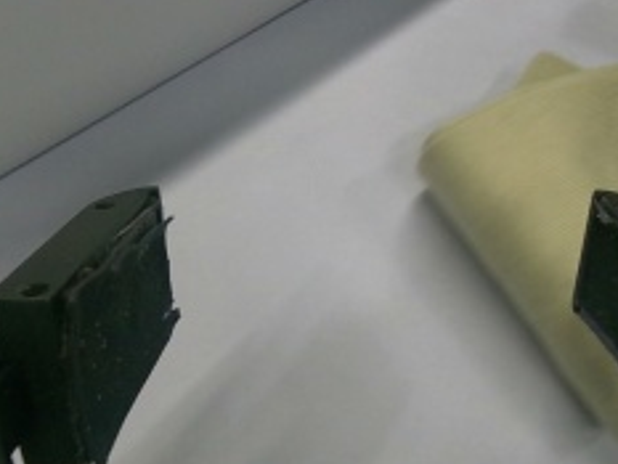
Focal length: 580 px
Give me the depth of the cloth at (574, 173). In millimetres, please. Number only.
128
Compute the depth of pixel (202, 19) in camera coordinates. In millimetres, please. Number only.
165
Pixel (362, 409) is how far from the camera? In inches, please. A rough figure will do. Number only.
5
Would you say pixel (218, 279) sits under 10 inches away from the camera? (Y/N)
Y
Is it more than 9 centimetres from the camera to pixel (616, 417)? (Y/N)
Y
